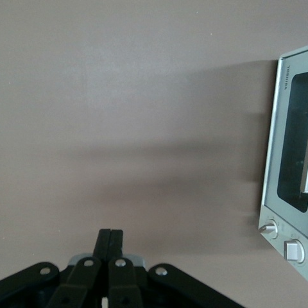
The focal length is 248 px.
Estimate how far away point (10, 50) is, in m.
0.494
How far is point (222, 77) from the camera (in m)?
0.500
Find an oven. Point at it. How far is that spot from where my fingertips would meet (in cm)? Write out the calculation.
Where the fingertips would meet: pixel (114, 239), depth: about 15.5 cm
Oven: pixel (281, 211), depth: about 45.4 cm
Ahead = object depth - fingertip depth = 45.4 - 15.5 = 29.9 cm
Right of the fingertips: about 29.0 cm
Down from the fingertips: about 5.4 cm
Total distance = sqrt(ahead^2 + right^2 + down^2) = sqrt(29.9^2 + 29.0^2 + 5.4^2) = 42.0 cm
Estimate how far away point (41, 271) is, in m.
0.100
